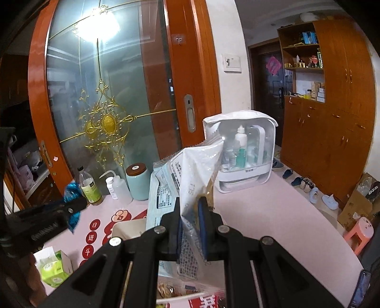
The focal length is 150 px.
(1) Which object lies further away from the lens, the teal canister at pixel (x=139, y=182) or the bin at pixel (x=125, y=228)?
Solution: the teal canister
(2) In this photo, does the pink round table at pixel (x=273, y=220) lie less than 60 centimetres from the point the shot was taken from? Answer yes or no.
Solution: yes
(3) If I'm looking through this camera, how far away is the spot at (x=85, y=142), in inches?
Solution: 21 inches
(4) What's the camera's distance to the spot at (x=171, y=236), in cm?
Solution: 7 centimetres
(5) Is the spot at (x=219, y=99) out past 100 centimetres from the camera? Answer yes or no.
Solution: no
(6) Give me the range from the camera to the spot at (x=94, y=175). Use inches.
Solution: 24 inches
